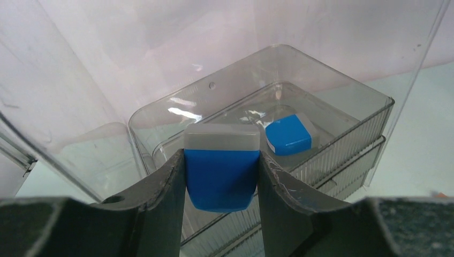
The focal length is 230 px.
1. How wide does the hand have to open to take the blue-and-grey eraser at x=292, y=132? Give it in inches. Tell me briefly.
Roughly 2.2 inches.
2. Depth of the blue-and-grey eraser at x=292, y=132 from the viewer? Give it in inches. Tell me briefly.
Somewhere near 10.1 inches.
